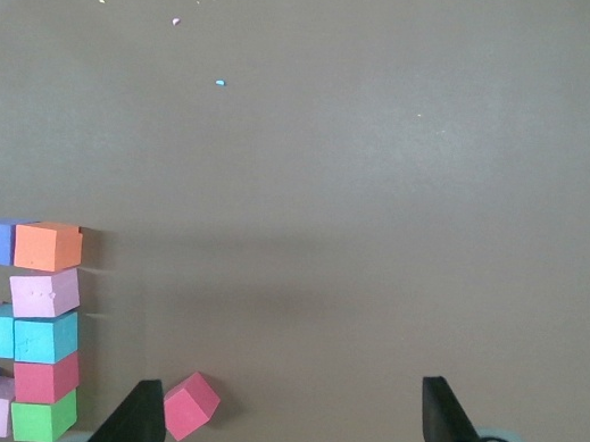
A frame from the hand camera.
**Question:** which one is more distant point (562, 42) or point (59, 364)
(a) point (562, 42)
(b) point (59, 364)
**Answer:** b

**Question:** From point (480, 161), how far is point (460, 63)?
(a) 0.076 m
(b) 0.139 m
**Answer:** b

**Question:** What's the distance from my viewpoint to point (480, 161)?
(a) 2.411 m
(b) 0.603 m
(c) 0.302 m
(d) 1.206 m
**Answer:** b

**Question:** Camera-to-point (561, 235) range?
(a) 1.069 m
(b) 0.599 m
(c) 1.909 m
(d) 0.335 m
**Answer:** b

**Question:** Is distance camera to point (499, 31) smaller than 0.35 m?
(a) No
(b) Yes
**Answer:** a

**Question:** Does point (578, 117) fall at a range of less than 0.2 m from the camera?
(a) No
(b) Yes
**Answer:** a

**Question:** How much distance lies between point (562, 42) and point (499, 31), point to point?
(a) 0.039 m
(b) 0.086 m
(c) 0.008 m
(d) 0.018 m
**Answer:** b

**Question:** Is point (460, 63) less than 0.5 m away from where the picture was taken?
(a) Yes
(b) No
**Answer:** b

